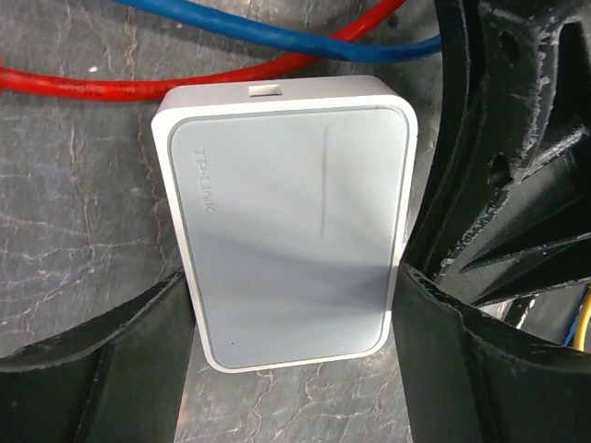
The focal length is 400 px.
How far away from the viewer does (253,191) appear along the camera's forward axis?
114 mm

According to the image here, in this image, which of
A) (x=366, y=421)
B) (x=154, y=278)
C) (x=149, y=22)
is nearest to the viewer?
(x=149, y=22)

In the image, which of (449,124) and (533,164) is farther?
(449,124)

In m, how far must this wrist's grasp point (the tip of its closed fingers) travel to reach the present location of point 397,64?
0.092

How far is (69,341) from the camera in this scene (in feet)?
0.262

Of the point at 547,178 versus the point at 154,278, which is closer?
the point at 547,178

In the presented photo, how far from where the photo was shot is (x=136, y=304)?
0.104 m

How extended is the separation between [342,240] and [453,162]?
44 mm

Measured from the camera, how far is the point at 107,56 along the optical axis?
120mm

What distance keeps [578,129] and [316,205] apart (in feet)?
0.226

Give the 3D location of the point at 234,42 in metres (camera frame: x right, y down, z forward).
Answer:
(-0.020, -0.059, 0.132)

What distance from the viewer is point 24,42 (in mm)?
111

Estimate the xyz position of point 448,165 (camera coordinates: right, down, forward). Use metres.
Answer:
(0.050, -0.018, 0.130)

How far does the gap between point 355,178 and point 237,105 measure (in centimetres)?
3.9

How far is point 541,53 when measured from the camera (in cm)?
7.6

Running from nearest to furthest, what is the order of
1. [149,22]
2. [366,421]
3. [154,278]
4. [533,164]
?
[533,164] < [149,22] < [154,278] < [366,421]

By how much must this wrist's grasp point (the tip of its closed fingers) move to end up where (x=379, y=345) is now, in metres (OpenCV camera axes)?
(0.033, 0.028, 0.002)

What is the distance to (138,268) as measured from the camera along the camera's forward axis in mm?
147

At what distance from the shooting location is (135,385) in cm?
9.0

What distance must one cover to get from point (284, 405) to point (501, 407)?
0.508 feet

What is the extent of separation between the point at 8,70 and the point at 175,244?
7.2 cm

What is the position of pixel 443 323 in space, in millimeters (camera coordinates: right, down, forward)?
(35, 24, 93)

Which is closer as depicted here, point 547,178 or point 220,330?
point 547,178

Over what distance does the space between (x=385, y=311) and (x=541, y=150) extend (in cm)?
7.4

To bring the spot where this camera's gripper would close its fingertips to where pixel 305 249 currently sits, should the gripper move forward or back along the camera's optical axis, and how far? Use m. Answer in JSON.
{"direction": "back", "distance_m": 0.023}

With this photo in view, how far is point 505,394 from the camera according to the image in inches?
2.58

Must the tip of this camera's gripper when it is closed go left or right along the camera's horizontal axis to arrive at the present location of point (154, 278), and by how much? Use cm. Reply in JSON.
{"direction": "left", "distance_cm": 5.2}
